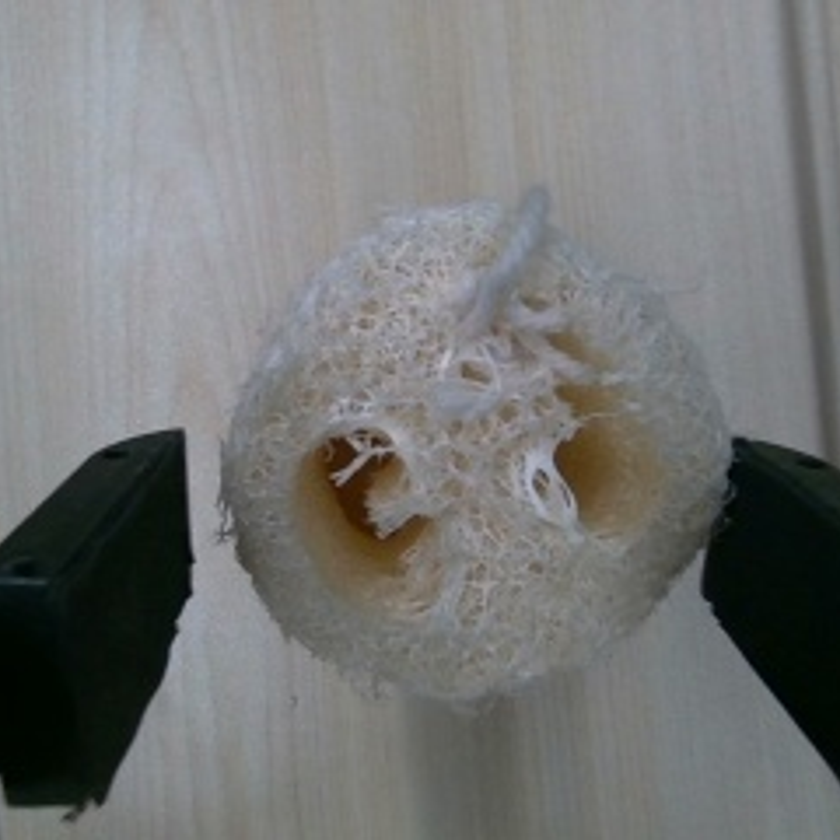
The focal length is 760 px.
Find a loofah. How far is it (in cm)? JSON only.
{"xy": [474, 460], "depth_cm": 7.5}
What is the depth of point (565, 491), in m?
0.076
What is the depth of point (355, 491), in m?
0.080
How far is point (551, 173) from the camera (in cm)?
16.9
